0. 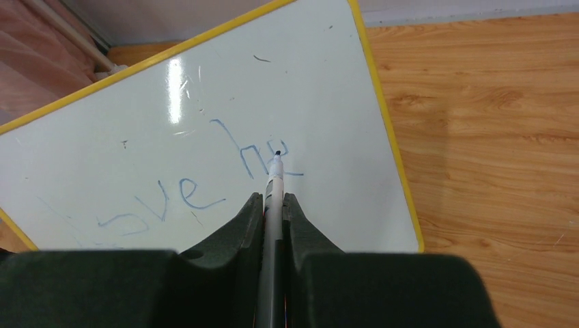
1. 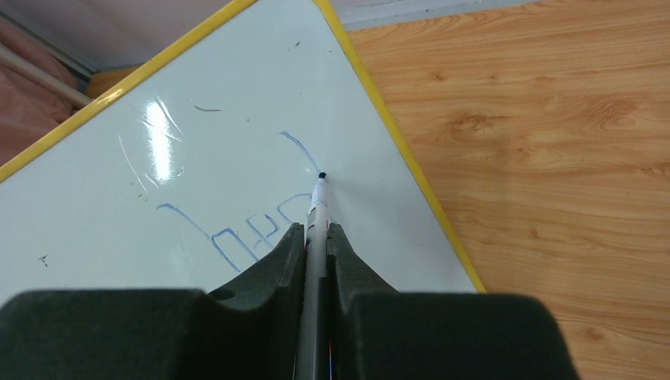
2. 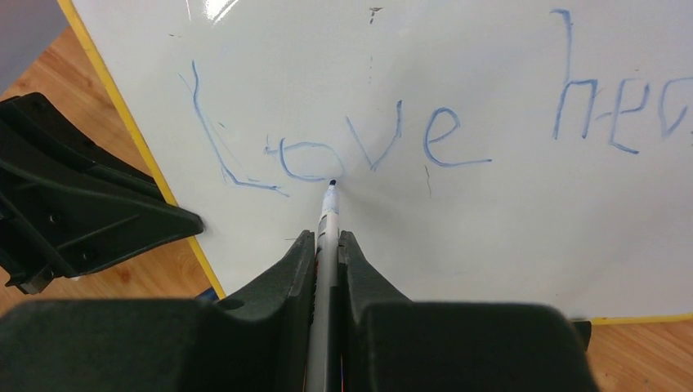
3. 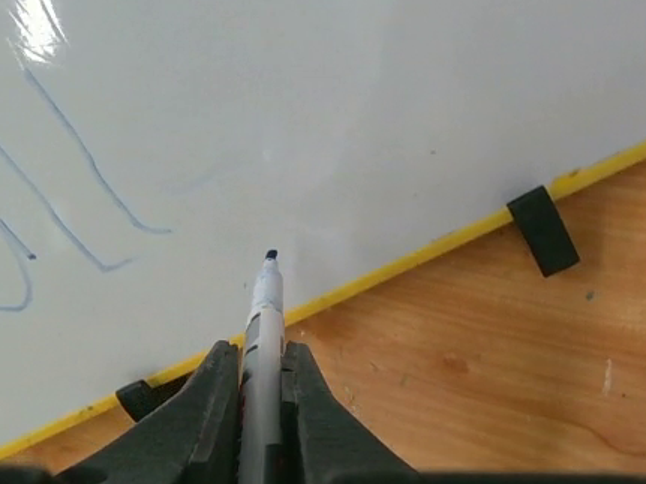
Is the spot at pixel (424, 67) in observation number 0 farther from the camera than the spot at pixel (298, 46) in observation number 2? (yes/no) yes
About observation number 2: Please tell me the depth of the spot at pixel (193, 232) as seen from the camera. approx. 219 millimeters
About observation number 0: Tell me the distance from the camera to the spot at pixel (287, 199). approx. 133 millimeters
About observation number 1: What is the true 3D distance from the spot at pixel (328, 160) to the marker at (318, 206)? approx. 32 millimeters
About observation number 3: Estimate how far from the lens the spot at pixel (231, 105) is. approx. 196 millimeters
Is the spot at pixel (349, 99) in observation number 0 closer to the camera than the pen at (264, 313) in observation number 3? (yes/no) no
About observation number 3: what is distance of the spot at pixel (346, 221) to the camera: approx. 217 millimeters
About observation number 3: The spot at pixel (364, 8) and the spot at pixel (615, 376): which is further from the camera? the spot at pixel (615, 376)
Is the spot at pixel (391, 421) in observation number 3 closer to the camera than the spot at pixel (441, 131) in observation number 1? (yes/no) yes
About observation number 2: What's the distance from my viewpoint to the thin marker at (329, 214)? approx. 162 millimeters
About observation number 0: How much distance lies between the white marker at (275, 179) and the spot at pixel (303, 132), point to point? approx. 79 millimeters
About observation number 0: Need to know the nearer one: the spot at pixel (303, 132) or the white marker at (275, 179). the white marker at (275, 179)
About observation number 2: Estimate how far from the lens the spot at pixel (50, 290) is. approx. 372 millimeters
